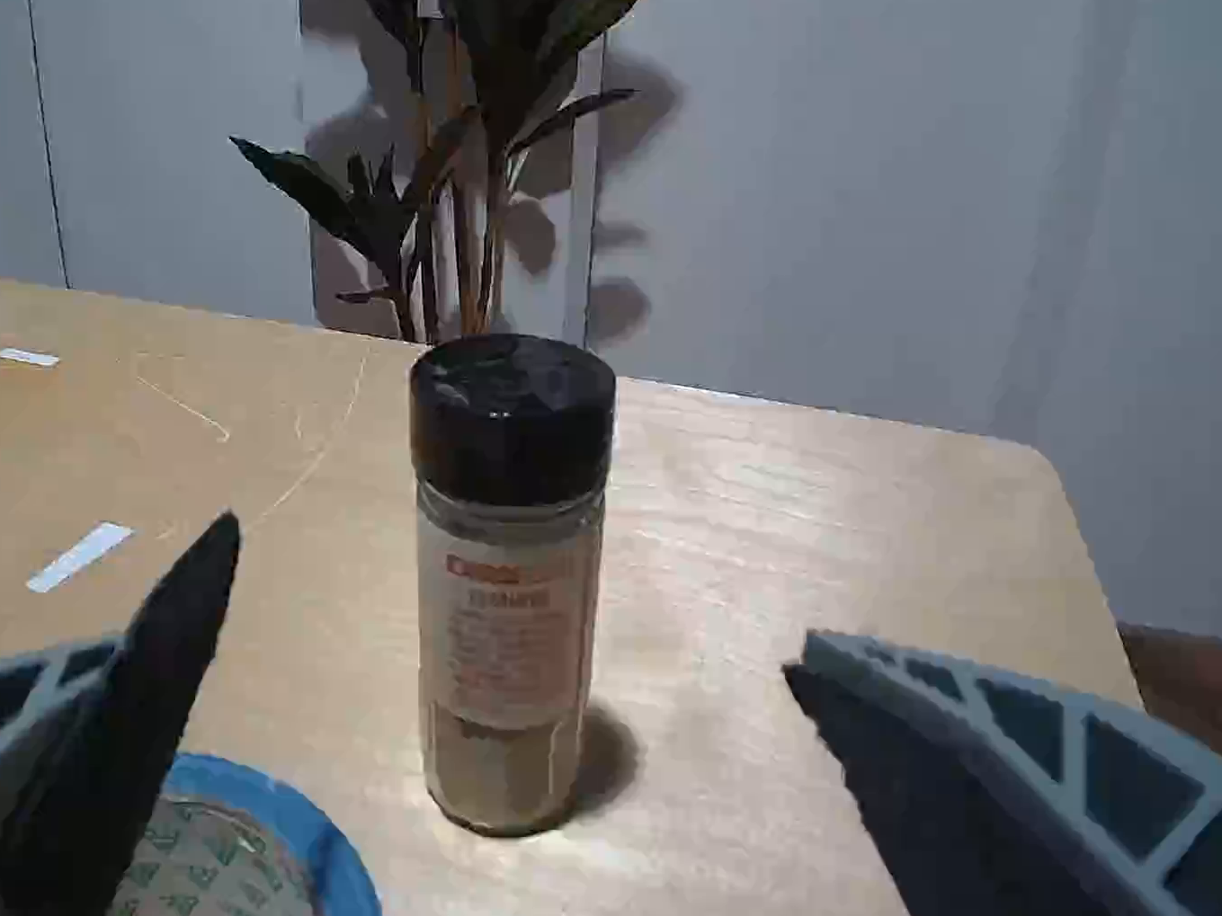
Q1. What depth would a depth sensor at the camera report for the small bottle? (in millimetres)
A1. 161 mm.

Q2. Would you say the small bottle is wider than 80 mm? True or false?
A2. False.

